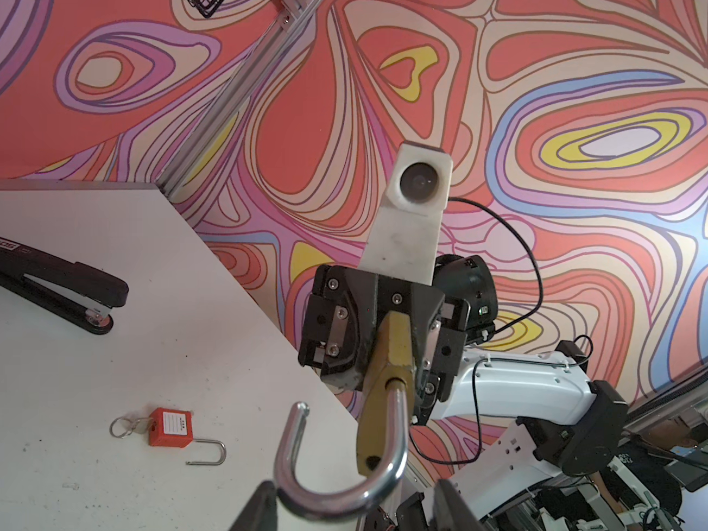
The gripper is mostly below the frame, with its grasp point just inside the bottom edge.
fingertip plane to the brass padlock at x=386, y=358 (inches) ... 2
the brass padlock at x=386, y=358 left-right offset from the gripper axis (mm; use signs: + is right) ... 13
